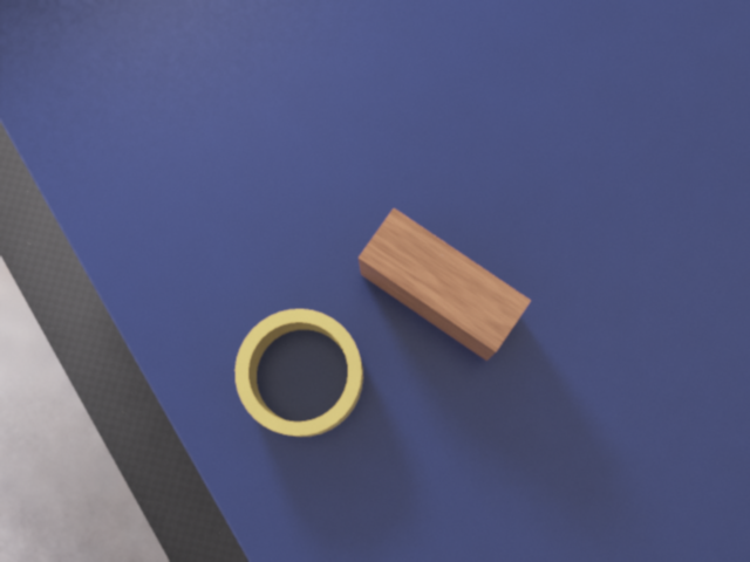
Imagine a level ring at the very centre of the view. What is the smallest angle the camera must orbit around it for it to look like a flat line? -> 81°
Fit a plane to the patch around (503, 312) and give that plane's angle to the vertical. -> 90°
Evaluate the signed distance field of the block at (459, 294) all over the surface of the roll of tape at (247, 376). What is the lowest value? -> 4.7 cm
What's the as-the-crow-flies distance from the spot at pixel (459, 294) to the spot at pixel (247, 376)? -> 17.2 cm
